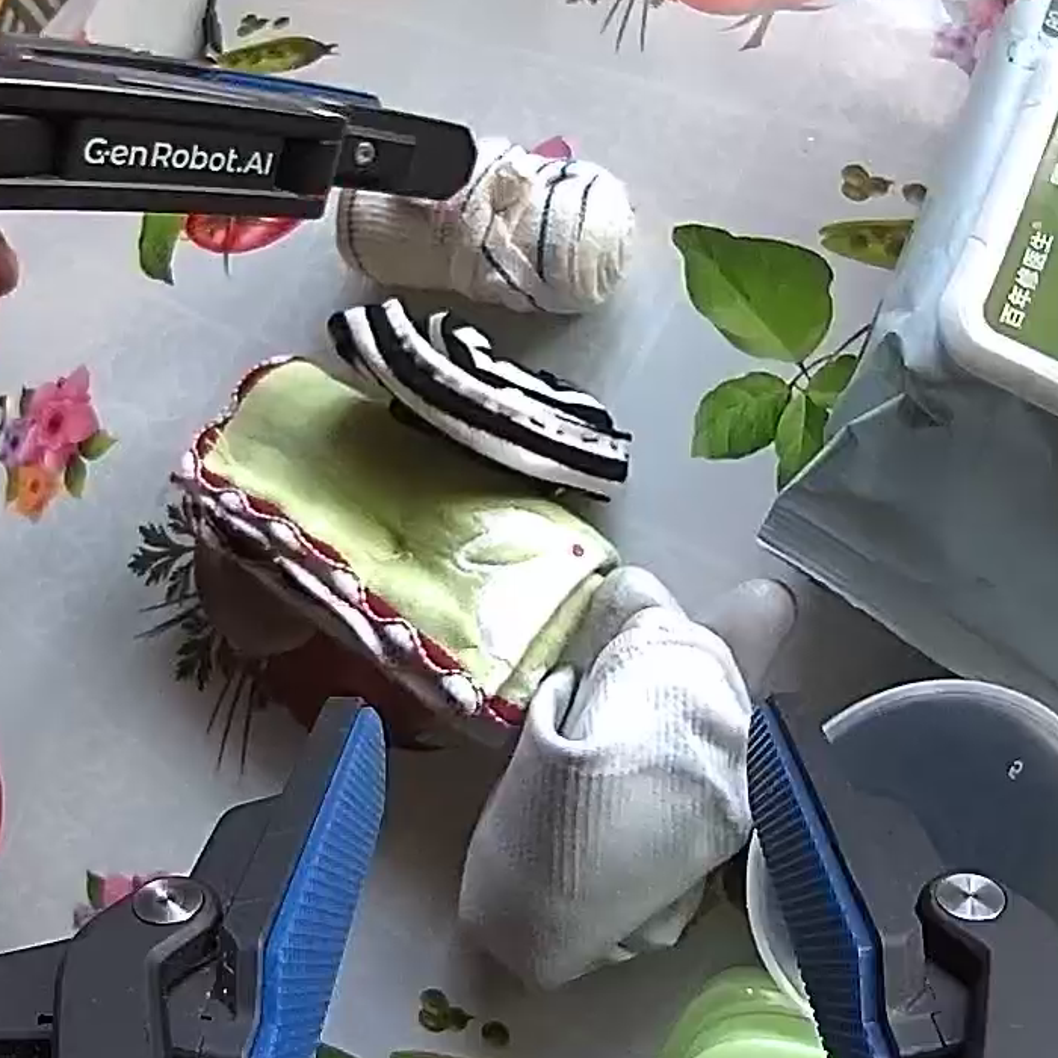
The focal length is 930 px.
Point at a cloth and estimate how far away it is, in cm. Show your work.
Pixel: (439, 375)
Edges: (332, 319), (626, 466)
Size in pixels = sqrt((626 - 332)^2 + (466 - 319)^2) = 329 px
True size ≈ 7.9 cm
Distance = focal length * true size / size in pixels = 930 * 7.9 / 329 = 22.3 cm
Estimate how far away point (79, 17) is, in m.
0.384
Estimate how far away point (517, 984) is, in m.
0.211
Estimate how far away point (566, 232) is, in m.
0.226
